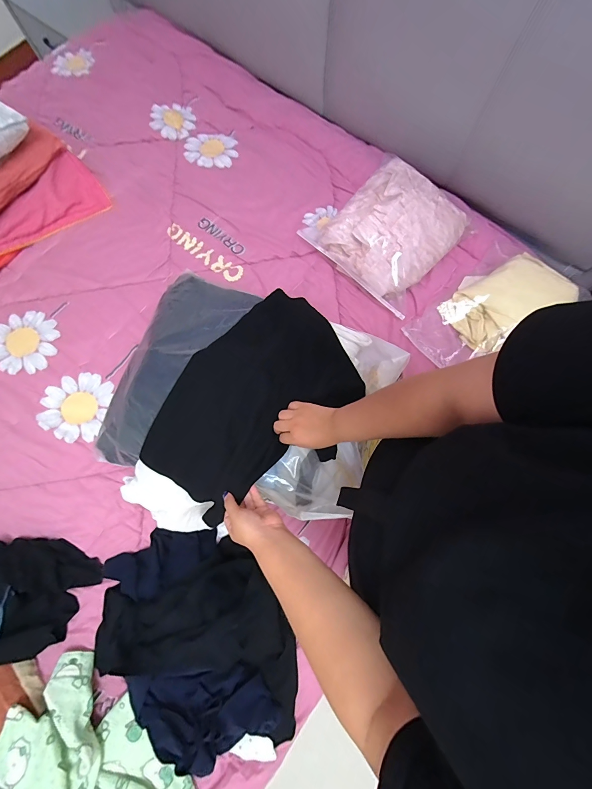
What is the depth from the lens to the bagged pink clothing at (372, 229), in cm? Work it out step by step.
Edge pixels: (298, 230), (404, 318)
Physical size parallel to the image plane: about 35.0 cm
Size in pixels = sqrt((404 - 298)^2 + (318 - 230)^2) = 138 px
Focal length: about 320 px
Depth = focal length * physical size / size in pixels = 320 * 35.0 / 138 = 81.2 cm
